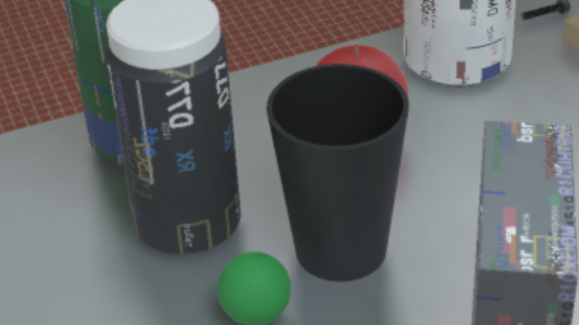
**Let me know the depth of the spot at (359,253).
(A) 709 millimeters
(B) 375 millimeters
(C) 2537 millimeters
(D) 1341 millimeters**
A

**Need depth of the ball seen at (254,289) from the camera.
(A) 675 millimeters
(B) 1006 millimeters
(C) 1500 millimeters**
A

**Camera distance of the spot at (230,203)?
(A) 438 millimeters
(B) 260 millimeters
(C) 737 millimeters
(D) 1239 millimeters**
C

